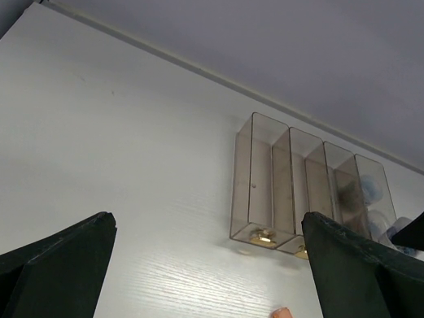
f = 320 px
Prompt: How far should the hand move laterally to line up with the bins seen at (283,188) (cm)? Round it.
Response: Right: 12 cm

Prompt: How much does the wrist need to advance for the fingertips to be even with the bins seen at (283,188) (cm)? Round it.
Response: 26 cm

